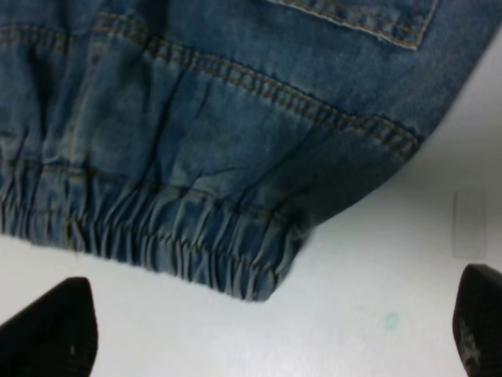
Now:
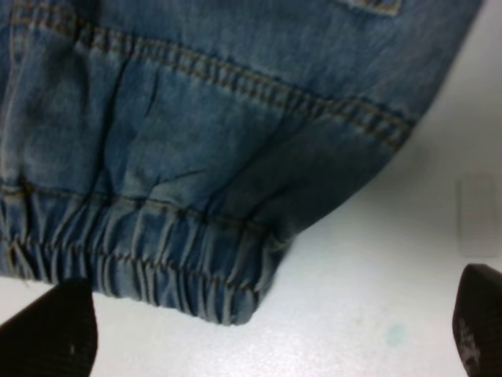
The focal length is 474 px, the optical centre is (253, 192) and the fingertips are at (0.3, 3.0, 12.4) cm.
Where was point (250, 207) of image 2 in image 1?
[278, 200]
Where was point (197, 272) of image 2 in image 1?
[227, 254]
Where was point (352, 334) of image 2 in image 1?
[354, 318]
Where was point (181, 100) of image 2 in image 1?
[227, 107]
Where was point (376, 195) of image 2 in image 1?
[384, 198]
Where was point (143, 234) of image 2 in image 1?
[184, 219]
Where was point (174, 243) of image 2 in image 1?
[209, 228]
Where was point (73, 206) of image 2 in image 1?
[126, 190]
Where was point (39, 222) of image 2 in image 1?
[96, 202]
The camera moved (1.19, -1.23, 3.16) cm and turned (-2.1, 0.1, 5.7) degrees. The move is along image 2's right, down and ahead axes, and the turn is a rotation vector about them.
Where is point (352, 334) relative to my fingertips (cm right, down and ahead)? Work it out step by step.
In image 1: (354, 318)
Lens distortion: small
Without the rotation = (354, 318) rotated by (2.1, -0.1, -5.7) degrees = (363, 289)
Disparity in y = 289 − 334 = -45 px
Pixels from centre = 289 − 192 = 97 px
Depth = (focal length × move down − pixels from centre × move ahead) / disparity = (474 × (-1.23) − 97 × 3.16) / (-45) = (-583.02 − 306.52) / (-45) = -889.54 / (-45) = 19.8 cm
Right of the camera = (x − centre x) × depth / focal length = (352 − 253) × 19.8 / 474 = 4.1 cm
Down from the camera = (y − centre y) × depth / focal length = (334 − 192) × 19.8 / 474 = 5.9 cm
Offset = (right, down, depth) − fingertips = (4.1, 5.9, 19.8) − (0.3, 3.0, 12.4) = (3.8, 2.9, 7.4) cm
Between the fingers? no
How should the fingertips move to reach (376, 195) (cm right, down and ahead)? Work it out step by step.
In image 1: (384, 198)
Lens distortion: small
Without the rotation = (384, 198) rotated by (2.1, -0.1, -5.7) degrees = (382, 168)
Disparity in y = 168 − 195 = -27 px
Pixels from centre = 168 − 192 = -24 px
Depth = (focal length × move down − pixels from centre × move ahead) / disparity = (474 × (-1.23) − (-24) × 3.16) / (-27) = (-583.02 − (-75.84)) / (-27) = -507.18 / (-27) = 18.8 cm
Right of the camera = (x − centre x) × depth / focal length = (376 − 253) × 18.8 / 474 = 4.9 cm
Down from the camera = (y − centre y) × depth / focal length = (195 − 192) × 18.8 / 474 = 0.1 cm
Offset = (right, down, depth) − fingertips = (4.9, 0.1, 18.8) − (0.3, 3.0, 12.4) = (4.6, -2.9, 6.4) cm
Between the fingers? no
